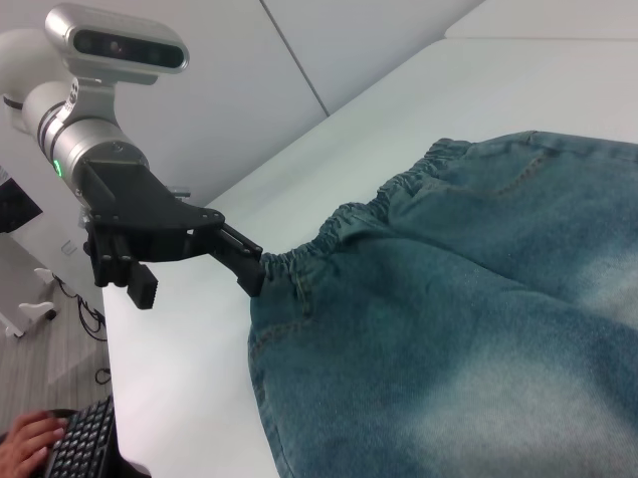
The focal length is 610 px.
**Pixel <313, 167> vs pixel <169, 382>, which is nearer the lens?**
Pixel <169, 382>, by the look of it.

**i need the depth for pixel <545, 251>
Report lengths in millimetres. No need to be exact.**
Estimated at 396 millimetres.

**Is pixel <240, 431> further back in the scene than pixel <602, 349>? Yes or no?**
yes

**Pixel <240, 431> is how far from pixel <169, 382>? Report lengths in millimetres. No need to be exact.**
~131 millimetres

**Give the depth of pixel <47, 173> relative to the camera. Report lengths in millimetres. No need to be exact.**
Roughly 775 millimetres.

